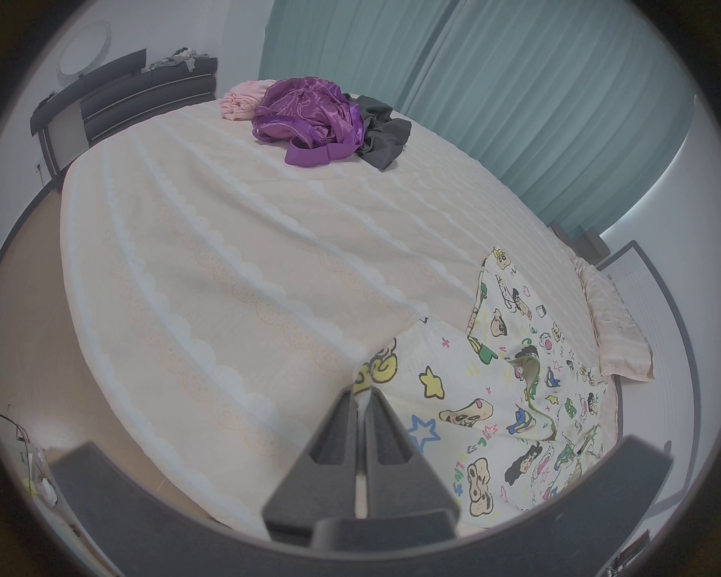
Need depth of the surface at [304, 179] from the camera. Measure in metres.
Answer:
0.252 metres from the camera.
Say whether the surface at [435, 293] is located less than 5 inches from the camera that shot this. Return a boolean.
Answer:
false
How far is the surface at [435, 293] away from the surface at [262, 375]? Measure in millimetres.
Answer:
approx 193 millimetres
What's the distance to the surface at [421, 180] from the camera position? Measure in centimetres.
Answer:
Looks like 38.3 centimetres.
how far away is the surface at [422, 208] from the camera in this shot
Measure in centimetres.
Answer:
The camera is 31.4 centimetres from the surface at [422, 208].
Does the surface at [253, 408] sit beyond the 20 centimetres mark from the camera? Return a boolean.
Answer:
false
